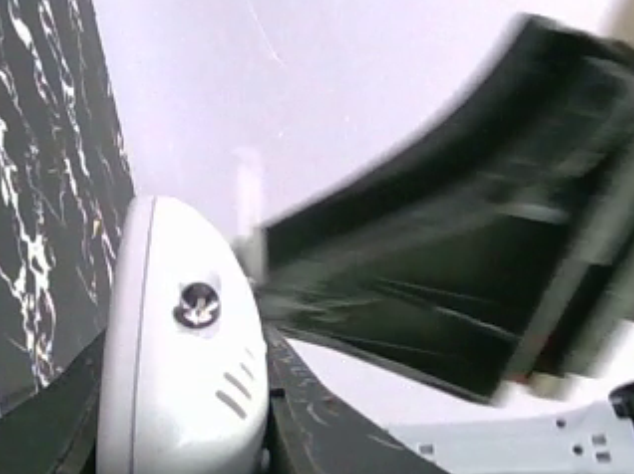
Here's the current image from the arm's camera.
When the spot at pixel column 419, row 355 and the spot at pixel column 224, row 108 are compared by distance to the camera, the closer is the spot at pixel column 419, row 355.
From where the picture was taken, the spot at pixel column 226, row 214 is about 79 cm away.
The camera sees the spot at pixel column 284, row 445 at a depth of 9 cm.
